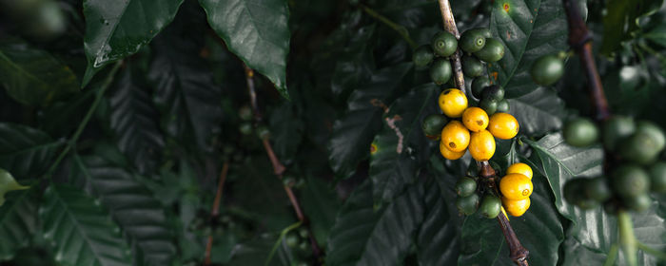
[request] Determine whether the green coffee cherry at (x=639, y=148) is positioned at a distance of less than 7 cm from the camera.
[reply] no
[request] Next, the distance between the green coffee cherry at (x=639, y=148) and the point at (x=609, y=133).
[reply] It's about 10 mm.
